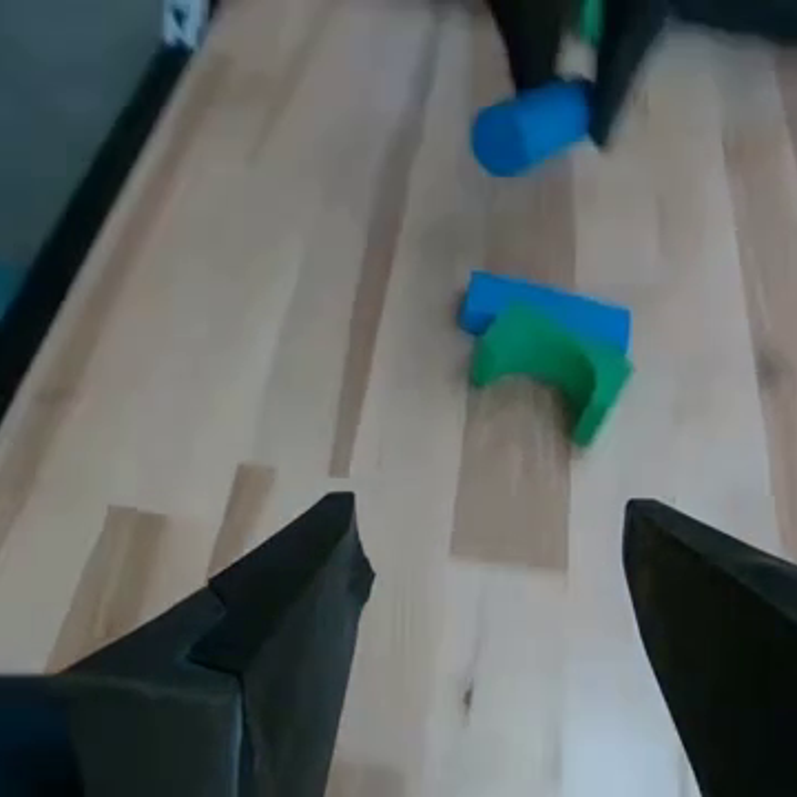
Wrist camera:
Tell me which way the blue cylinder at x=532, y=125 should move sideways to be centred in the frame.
left

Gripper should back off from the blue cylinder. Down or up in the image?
down

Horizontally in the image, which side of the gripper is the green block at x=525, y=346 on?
right

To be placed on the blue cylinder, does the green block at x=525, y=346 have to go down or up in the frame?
up

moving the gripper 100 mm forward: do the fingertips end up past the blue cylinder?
No

